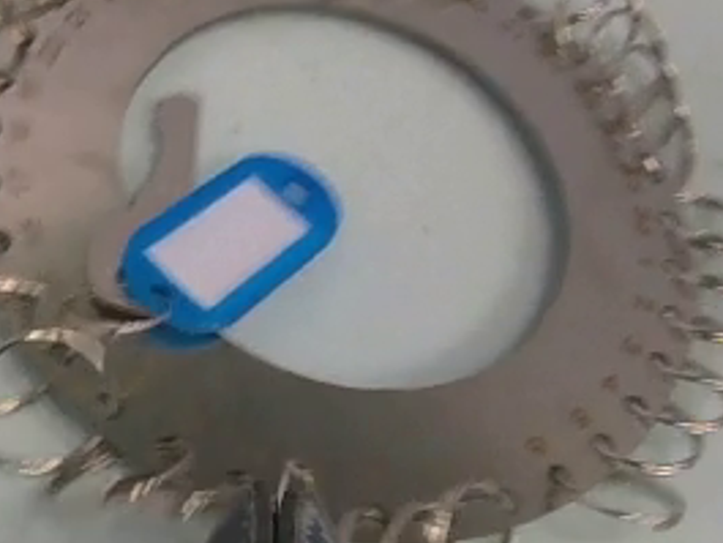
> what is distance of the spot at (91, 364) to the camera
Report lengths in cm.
17.3 cm.
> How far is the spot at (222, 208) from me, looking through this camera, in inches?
7.4 in.
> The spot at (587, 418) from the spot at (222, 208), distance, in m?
0.076 m.
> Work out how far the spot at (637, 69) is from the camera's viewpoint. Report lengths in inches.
9.9 in.
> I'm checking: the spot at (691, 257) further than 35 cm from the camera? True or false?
False.
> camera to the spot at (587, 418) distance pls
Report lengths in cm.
19.5 cm.
